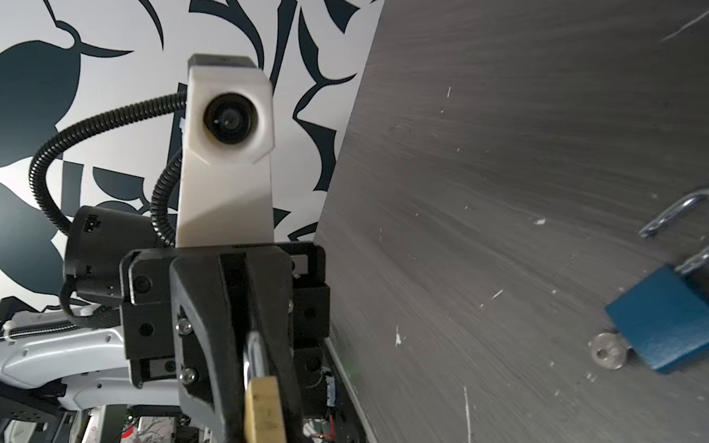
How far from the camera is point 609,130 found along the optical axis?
26.5 cm

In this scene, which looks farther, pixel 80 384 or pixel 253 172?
pixel 80 384

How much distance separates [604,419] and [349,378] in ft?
0.95

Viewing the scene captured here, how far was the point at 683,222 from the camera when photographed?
224 millimetres

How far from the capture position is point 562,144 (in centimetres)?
28.9

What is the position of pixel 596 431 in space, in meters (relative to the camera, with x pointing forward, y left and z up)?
(0.229, -0.131, -0.111)

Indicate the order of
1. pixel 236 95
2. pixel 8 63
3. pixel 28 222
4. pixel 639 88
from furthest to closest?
pixel 28 222
pixel 8 63
pixel 639 88
pixel 236 95

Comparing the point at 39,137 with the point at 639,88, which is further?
the point at 39,137

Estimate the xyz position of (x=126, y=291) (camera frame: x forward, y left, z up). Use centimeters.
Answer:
(14.7, 10.6, -3.0)

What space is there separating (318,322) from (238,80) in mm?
114

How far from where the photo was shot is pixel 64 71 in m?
0.49

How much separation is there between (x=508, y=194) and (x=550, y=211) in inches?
1.47

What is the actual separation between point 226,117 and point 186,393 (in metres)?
0.11

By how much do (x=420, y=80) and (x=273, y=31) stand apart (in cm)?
29.5

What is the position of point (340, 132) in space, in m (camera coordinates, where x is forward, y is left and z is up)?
(0.709, 0.034, 0.158)

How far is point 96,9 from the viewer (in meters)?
0.49

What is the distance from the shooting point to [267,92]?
13.5 cm

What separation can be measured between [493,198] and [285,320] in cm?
24.9

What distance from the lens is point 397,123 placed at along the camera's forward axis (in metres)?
0.49

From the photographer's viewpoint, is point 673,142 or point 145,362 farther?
point 673,142

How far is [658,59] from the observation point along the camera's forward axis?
0.826 feet

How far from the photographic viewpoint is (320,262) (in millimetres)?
190

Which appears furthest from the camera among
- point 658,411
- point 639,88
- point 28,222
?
point 28,222
